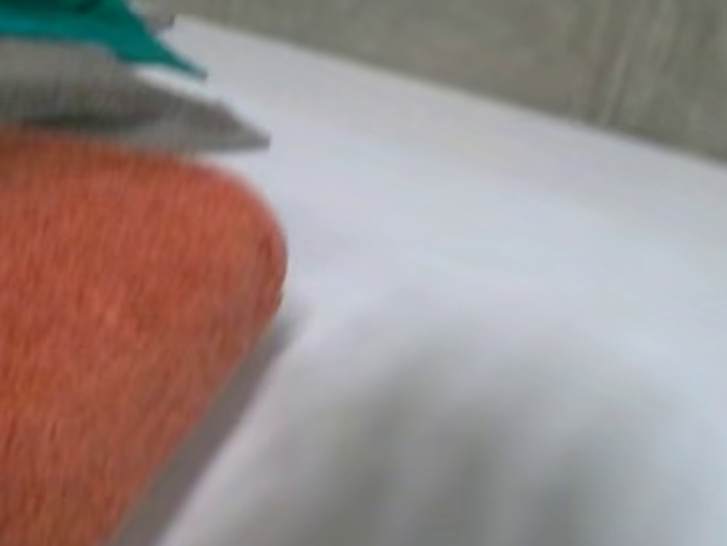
> From this vantage point, how far off is the spot at (407, 5)?
(A) 67.4 cm (B) 126.7 cm
(A) 67.4 cm
> What's the range from the camera to the spot at (468, 210)?
(A) 42.7 cm (B) 25.2 cm (C) 72.2 cm (D) 14.9 cm
(A) 42.7 cm
> How much more remote from the camera is the spot at (584, 203) than the spot at (574, 454)?
(A) 4.7 cm (B) 9.8 cm (C) 20.6 cm
(C) 20.6 cm
> Less than 30 cm between the lens and the spot at (265, 26)?
(A) Yes (B) No
(B) No
> The spot at (697, 507) nearer to the lens than the spot at (391, 12)?
(A) Yes (B) No
(A) Yes
> Estimate the distance that separates the spot at (468, 210) and the spot at (584, 203).
(A) 7.3 cm (B) 2.1 cm (C) 3.9 cm
(A) 7.3 cm
